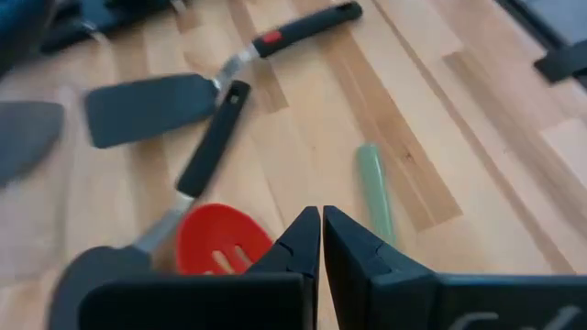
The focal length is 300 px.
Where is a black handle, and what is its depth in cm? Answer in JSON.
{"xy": [196, 175], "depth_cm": 26.3}
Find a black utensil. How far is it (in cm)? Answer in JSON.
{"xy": [105, 264], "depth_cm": 23.1}
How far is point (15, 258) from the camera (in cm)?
27.5
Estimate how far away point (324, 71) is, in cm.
29.5
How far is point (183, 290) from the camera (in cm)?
3.5
